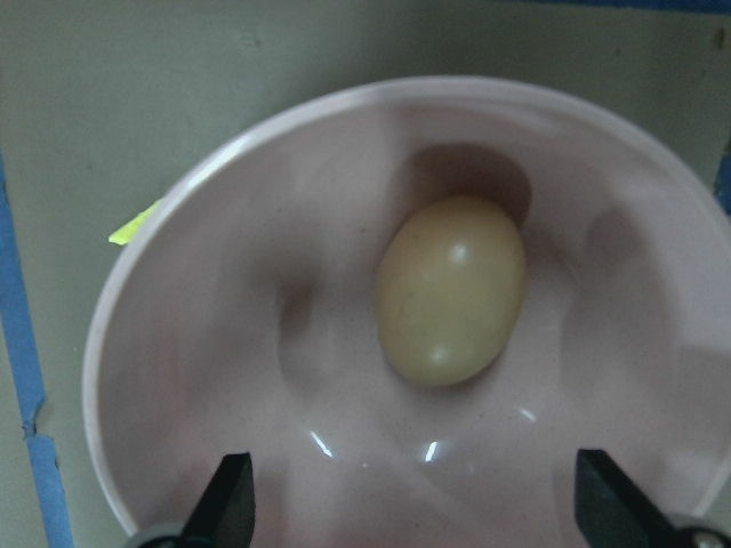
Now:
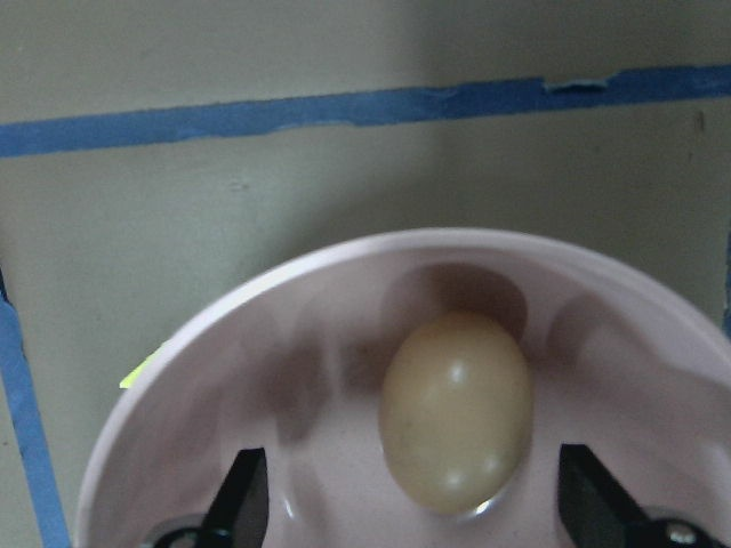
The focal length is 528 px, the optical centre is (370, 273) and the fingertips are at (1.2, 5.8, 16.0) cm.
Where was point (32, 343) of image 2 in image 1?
[16, 185]
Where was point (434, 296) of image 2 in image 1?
[440, 179]
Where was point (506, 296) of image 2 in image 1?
[513, 185]
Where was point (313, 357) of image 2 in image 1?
[312, 231]
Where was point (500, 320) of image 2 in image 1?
[504, 207]
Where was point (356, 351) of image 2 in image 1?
[356, 230]
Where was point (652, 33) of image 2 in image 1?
out of view
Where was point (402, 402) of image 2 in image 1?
[406, 274]
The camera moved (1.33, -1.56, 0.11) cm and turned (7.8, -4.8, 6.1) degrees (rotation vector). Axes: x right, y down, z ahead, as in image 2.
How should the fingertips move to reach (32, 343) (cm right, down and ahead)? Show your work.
Same point in image 1: (16, 185)
Lens distortion: small
Corrected for the turn = (16, 185) rotated by (-7.8, 4.8, -6.1) degrees = (76, 294)
Shift in y = 294 - 343 = -49 px
Pixels from centre = 294 - 273 = 21 px
Depth = (focal length · move down - pixels from centre · move ahead) / shift = (528 · (-1.56) - 21 · 0.11) / (-49) = (-823.68 - 2.31) / (-49) = -825.99 / (-49) = 16.9 cm
Right of the camera = (x - centre x) · depth / focal length = (32 - 370) · 16.9 / 528 = -10.8 cm
Down from the camera = (y - centre y) · depth / focal length = (343 - 273) · 16.9 / 528 = 2.2 cm
Offset = (right, down, depth) - fingertips = (-10.8, 2.2, 16.9) - (1.2, 5.8, 16.0) = (-12.0, -3.6, 0.9) cm
Would closing now pinch that exact spot? no
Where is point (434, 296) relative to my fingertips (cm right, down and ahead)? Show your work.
Same point in image 1: (440, 179)
Lens distortion: small
Corrected for the turn = (440, 179) rotated by (-7.8, 4.8, -6.1) degrees = (478, 242)
Shift in y = 242 - 296 = -54 px
Pixels from centre = 242 - 273 = -31 px
Depth = (focal length · move down - pixels from centre · move ahead) / shift = (528 · (-1.56) - (-31) · 0.11) / (-54) = (-823.68 - (-3.41)) / (-54) = -820.27 / (-54) = 15.2 cm
Right of the camera = (x - centre x) · depth / focal length = (434 - 370) · 15.2 / 528 = 1.8 cm
Down from the camera = (y - centre y) · depth / focal length = (296 - 273) · 15.2 / 528 = 0.7 cm
Offset = (right, down, depth) - fingertips = (1.8, 0.7, 15.2) - (1.2, 5.8, 16.0) = (0.6, -5.1, -0.8) cm
Would closing now pinch that exact spot? no
